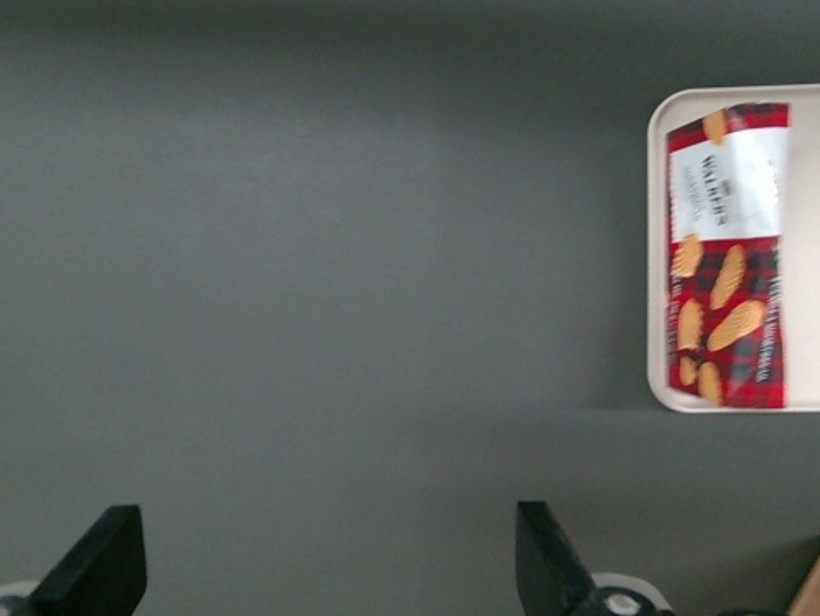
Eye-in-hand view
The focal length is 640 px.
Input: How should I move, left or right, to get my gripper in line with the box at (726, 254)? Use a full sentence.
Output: To line up with the box at (726, 254), the gripper must shift right.
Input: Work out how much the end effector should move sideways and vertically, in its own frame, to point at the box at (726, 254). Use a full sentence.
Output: The alignment correction needed for the box at (726, 254) in the end effector's frame is 271mm to the right and 39mm up.
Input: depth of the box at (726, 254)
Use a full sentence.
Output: The distance between the lens and the box at (726, 254) is 460mm.
